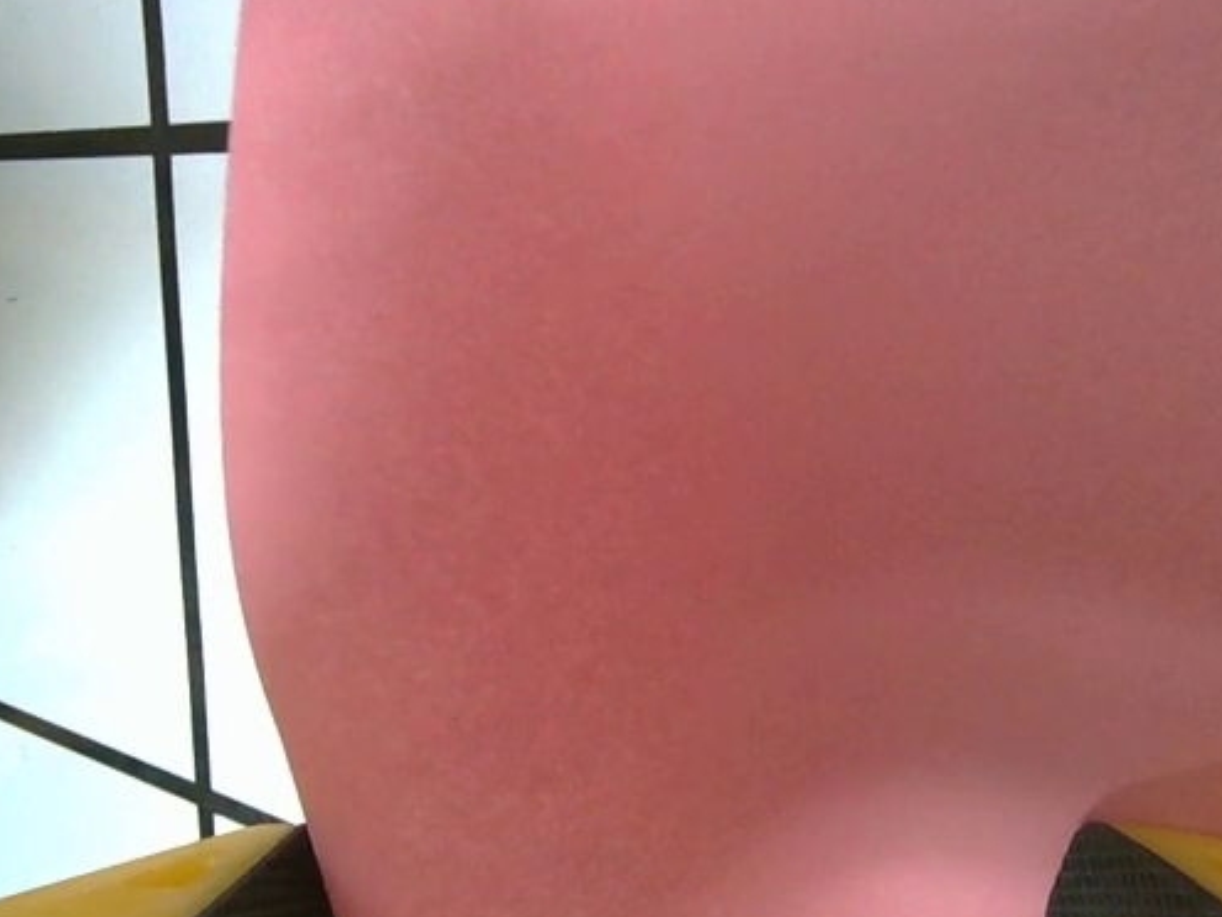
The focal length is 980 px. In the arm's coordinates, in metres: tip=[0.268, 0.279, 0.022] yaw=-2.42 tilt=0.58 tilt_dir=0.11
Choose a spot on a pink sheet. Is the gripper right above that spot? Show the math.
Pink sheet: at (821, 353)
Where the gripper would land: (755, 824)
Error right in the picture ≈ 0.009 m
Error up in the picture ≈ 0.048 m
Picture right, in the arm's axes = (cos(yaw), sin(yaw)) = (cos(-2.42), sin(-2.42)) = (-0.751, -0.661)
Picture up, in the arm's axes = (-sin(yaw), cos(yaw)) = (0.661, -0.751)
Move = error right × picture right + error up × picture up = 0.009 × (-0.751, -0.661) + 0.048 × (0.661, -0.751) = (0.025, -0.042) m
Goal = tip + move = (0.268, 0.279) + (0.025, -0.042) = (0.293, 0.237) m
Distance to move = √(0.025² + (-0.042)²) = 0.049 m
Lined up (within 0.02 m)? 0.049 ≥ 0.02, so no
